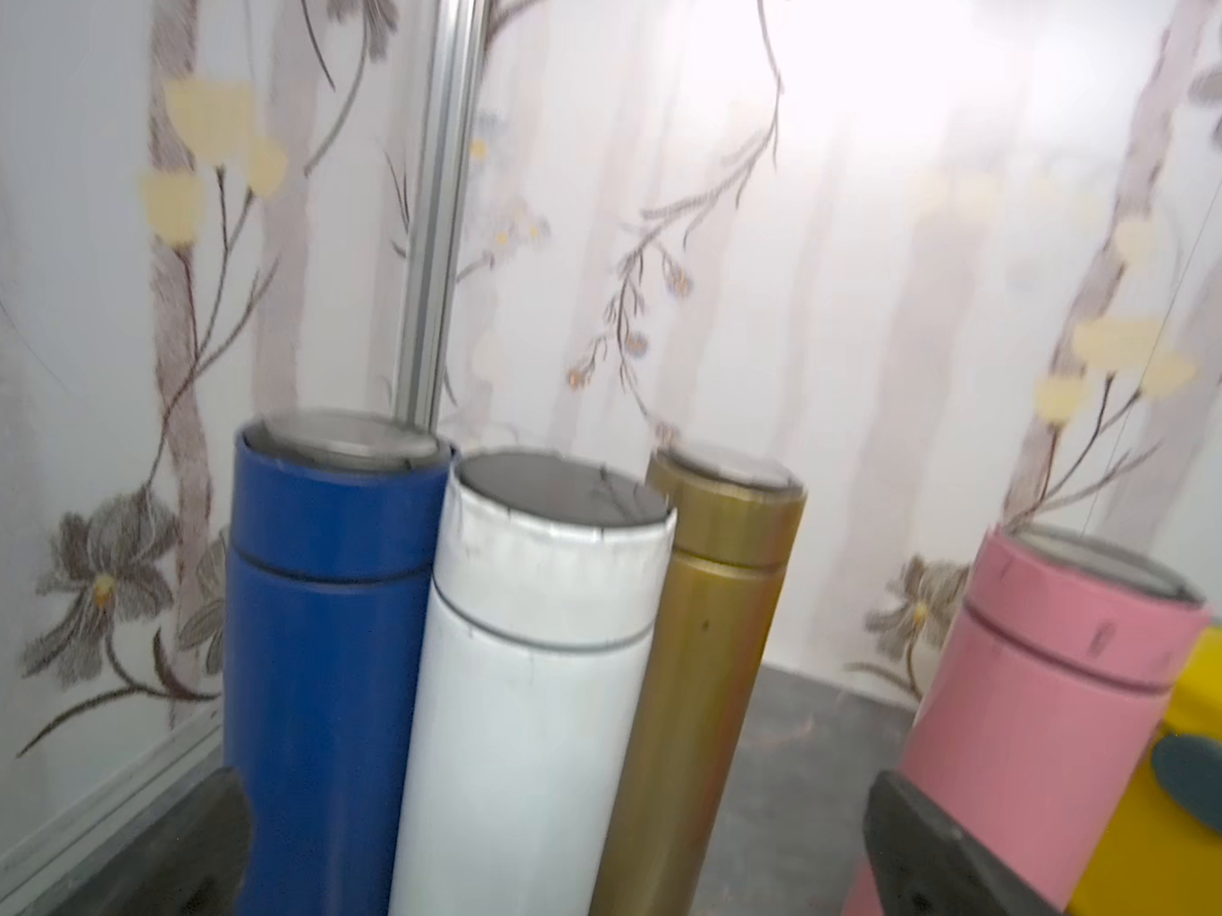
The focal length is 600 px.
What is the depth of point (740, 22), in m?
0.462
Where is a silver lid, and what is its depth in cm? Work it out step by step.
Pixel: (722, 463)
Edges: (669, 450), (799, 483)
Apparent size = √((799 - 669)² + (483 - 450)²) = 134 px
Actual size ≈ 5.0 cm
Distance = focal length × actual size / apparent size = 600 × 5.0 / 134 = 22.4 cm
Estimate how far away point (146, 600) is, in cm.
35.3
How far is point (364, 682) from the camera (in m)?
0.167
